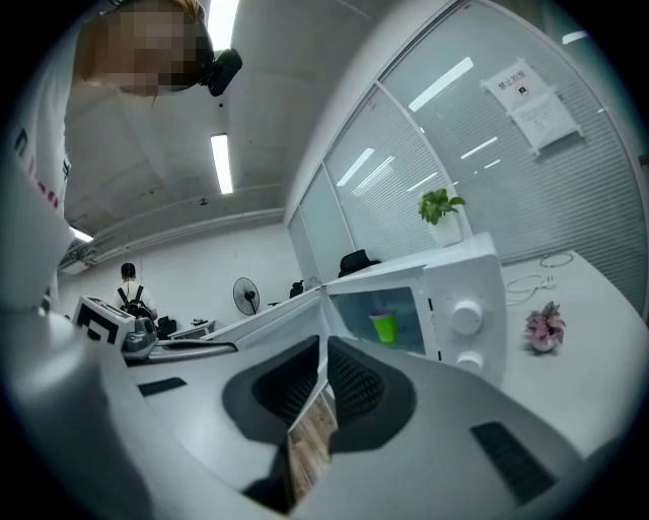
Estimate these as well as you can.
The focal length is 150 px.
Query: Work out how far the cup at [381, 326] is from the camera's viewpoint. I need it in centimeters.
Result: about 37 cm
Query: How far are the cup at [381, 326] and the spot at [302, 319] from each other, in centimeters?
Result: about 21 cm
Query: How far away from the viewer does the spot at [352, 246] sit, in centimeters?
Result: about 171 cm
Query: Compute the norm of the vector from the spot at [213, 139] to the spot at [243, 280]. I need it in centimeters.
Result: about 270 cm
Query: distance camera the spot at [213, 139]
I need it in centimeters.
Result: about 128 cm
